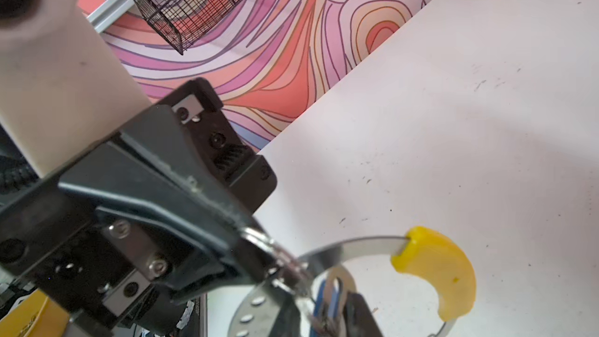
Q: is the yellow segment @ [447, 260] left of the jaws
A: No.
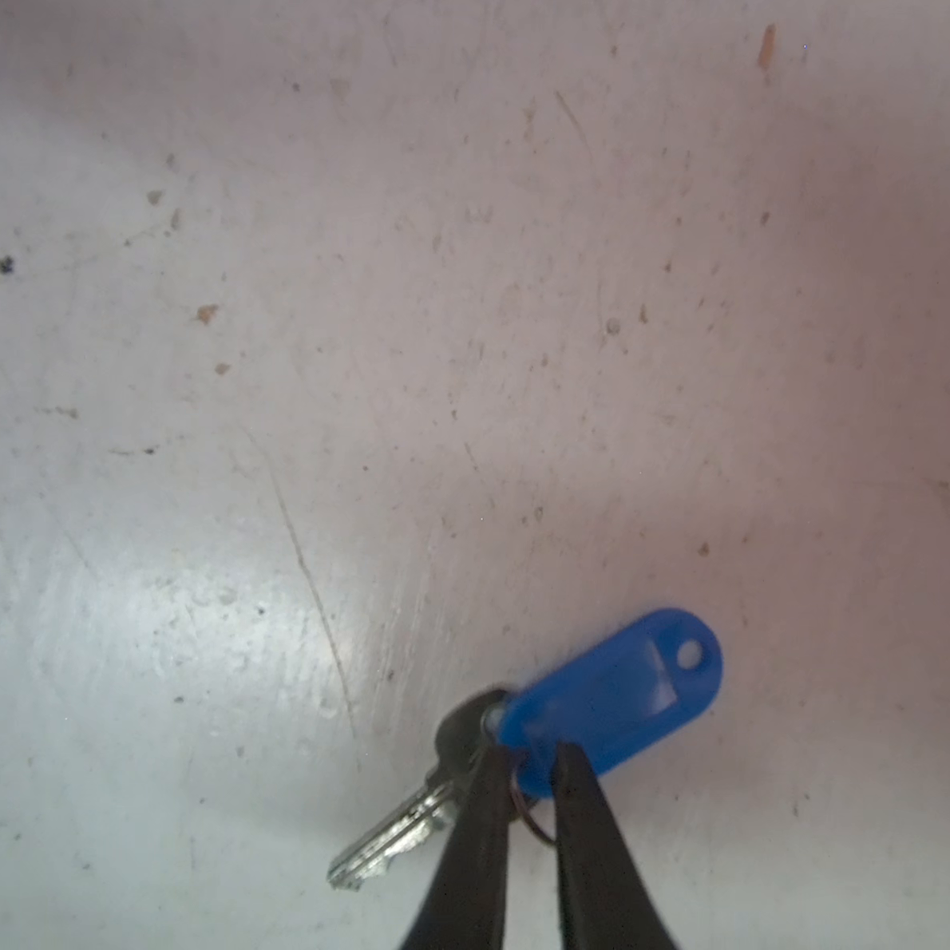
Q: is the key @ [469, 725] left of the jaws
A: Yes.
